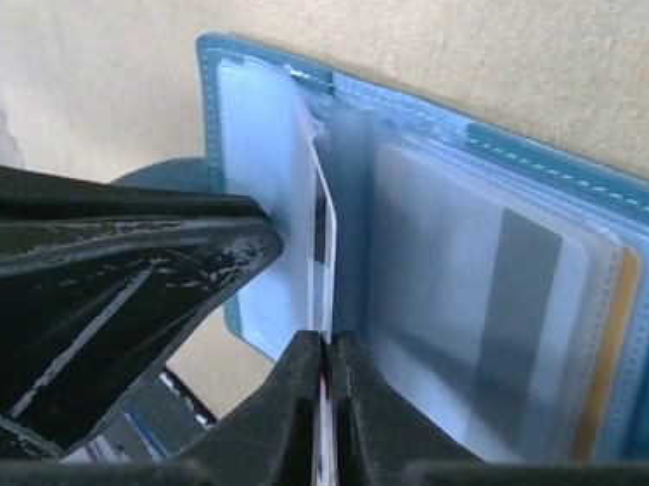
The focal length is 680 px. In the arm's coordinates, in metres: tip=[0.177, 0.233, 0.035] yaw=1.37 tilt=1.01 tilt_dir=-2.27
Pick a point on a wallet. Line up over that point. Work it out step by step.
Wallet: at (566, 308)
Spot straight below the gripper: (398, 312)
Gap right in the image ≈ 0.042 m
Gap up in the image ≈ 0.020 m
Image right, in the arm's axes = (cos(yaw), sin(yaw)) = (cos(1.37), sin(1.37)) = (0.199, 0.980)
Image up, in the arm's axes = (-sin(yaw), cos(yaw)) = (-0.980, 0.199)
Move = gap right × image right + gap up × image up = 0.042 × (0.199, 0.980) + 0.020 × (-0.980, 0.199) = (-0.011, 0.045) m
Target = tip + move = (0.177, 0.233) + (-0.011, 0.045) = (0.166, 0.278) m
Distance to move = √((-0.011)² + 0.045²) = 0.046 m
Already lined up (within 0.02 m)? 0.046 ≥ 0.02, so no
